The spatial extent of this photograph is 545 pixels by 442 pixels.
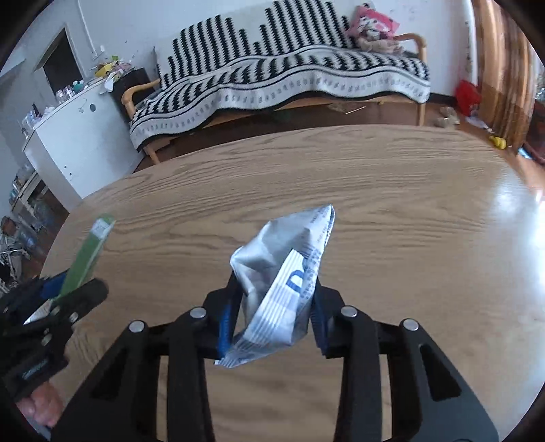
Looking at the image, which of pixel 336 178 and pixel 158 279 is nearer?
pixel 158 279

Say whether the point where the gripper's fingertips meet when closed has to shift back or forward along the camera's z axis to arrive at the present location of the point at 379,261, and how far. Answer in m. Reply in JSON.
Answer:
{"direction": "forward", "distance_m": 0.044}

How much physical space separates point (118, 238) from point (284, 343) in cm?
33.4

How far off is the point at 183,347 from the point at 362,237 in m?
0.182

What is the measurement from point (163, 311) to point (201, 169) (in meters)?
0.239

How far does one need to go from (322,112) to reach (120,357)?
5.300 feet

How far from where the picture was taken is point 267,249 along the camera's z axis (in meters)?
0.098

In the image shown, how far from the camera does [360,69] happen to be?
2.208ft

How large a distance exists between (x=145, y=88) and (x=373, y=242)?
4.956 ft

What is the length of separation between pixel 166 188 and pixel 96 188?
49.85 inches

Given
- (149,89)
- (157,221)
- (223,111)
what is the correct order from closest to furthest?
(157,221) < (223,111) < (149,89)

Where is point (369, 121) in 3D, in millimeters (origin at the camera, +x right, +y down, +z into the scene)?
(637, -672, 1167)

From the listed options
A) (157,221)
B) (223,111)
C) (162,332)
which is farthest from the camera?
(223,111)

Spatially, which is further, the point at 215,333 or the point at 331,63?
the point at 331,63

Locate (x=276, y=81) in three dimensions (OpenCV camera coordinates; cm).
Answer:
(1.3, -61.1, 75.3)

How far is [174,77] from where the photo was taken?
1.092 meters

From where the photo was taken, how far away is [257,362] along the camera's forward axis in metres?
0.142

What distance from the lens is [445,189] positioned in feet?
0.657

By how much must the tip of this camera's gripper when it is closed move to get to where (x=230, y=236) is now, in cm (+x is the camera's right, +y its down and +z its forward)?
(-4.9, -2.1, 10.0)

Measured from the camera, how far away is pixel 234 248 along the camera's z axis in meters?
0.218

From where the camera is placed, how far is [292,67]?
724mm

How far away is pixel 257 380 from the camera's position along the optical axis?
0.132 meters

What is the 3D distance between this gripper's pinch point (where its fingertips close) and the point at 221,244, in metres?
0.113

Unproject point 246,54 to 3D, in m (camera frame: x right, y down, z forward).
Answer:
(-0.170, -1.074, 1.011)

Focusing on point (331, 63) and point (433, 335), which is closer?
point (433, 335)

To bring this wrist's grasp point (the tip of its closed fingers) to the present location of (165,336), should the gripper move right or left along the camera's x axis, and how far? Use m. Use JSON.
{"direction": "left", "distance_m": 0.044}

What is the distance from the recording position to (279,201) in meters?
0.247
